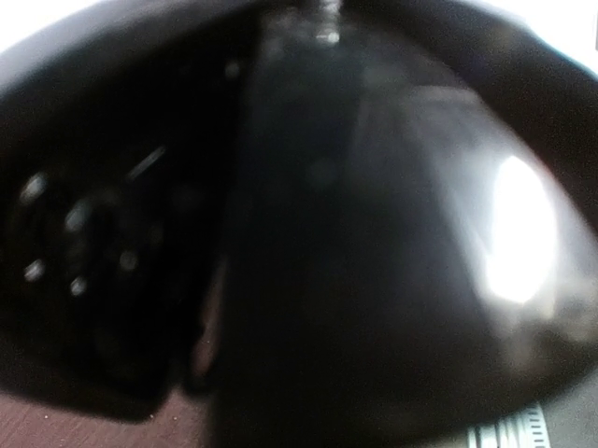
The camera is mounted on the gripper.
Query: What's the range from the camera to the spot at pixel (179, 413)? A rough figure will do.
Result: 35 centimeters
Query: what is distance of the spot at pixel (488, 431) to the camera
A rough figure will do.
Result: 32 centimeters
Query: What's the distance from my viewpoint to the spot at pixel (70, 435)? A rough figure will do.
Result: 28 centimeters
